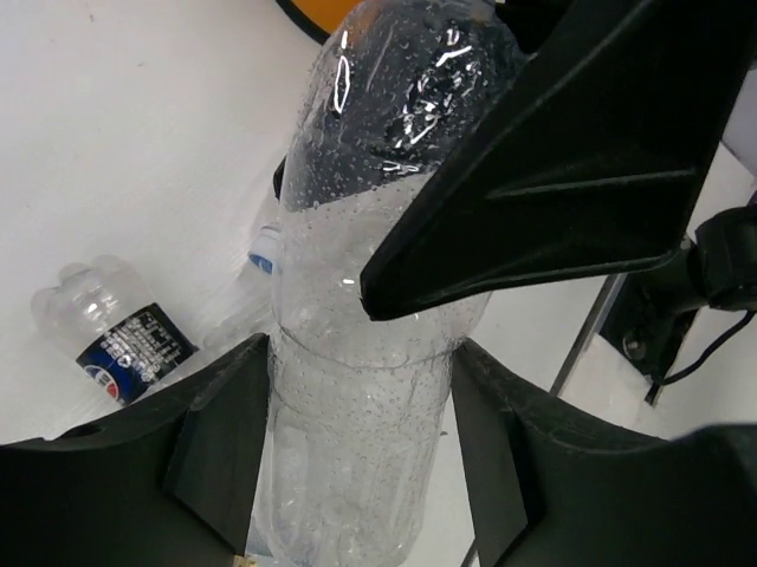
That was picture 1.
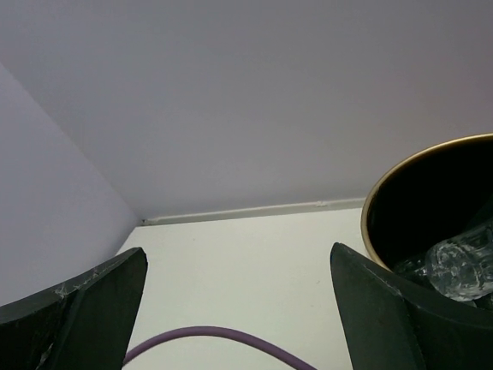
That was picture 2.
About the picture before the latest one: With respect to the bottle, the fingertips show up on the right side of the frame.
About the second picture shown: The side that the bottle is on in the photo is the right.
